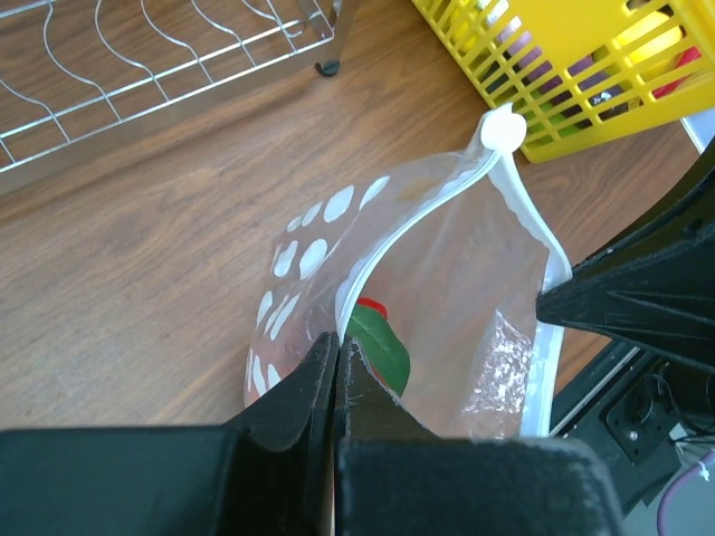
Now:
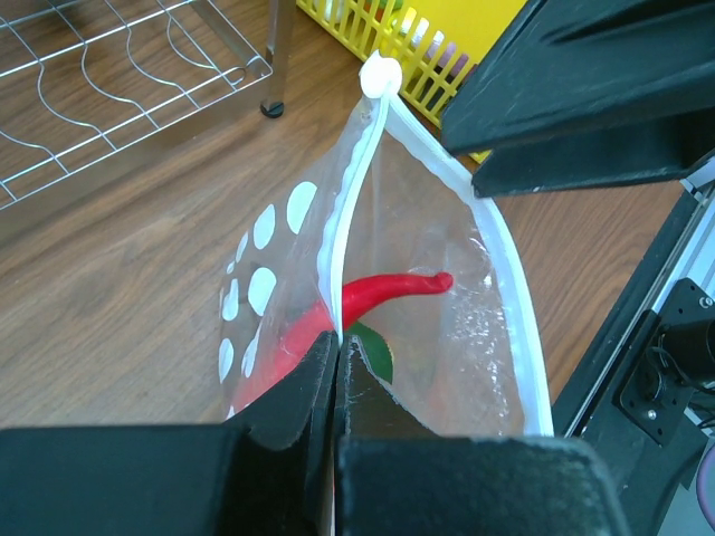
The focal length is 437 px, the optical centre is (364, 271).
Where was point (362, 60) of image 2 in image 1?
[431, 26]
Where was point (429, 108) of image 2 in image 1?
[489, 91]
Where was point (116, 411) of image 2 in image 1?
[140, 347]
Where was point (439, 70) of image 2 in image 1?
[508, 57]
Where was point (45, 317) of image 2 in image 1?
[83, 249]
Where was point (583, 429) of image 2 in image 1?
[565, 435]
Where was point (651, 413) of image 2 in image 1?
[633, 434]
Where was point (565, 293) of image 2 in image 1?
hidden
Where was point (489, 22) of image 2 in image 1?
[573, 22]
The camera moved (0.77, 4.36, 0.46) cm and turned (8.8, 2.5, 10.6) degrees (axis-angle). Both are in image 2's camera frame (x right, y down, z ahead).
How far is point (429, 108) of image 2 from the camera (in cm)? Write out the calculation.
In image 1: (489, 91)
Lens distortion: small
Without the rotation = (489, 91) rotated by (-8.8, -2.5, -10.6) degrees = (436, 150)
Shift in y = 150 - 108 = 42 px
Pixels from centre = 150 - 271 = -121 px
Depth = (focal length * move down - pixels from centre * move ahead) / shift = (437 * 4.36 - (-121) * 0.46) / 42 = (1905.32 - (-55.66)) / 42 = 1960.98 / 42 = 46.7 cm
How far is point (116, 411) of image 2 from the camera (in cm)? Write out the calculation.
In image 1: (140, 347)
Lens distortion: small
Without the rotation = (140, 347) rotated by (-8.8, -2.5, -10.6) degrees = (130, 467)
Shift in y = 467 - 411 = 56 px
Pixels from centre = 467 - 271 = 196 px
Depth = (focal length * move down - pixels from centre * move ahead) / shift = (437 * 4.36 - 196 * 0.46) / 56 = (1905.32 - 90.16) / 56 = 1815.16 / 56 = 32.4 cm
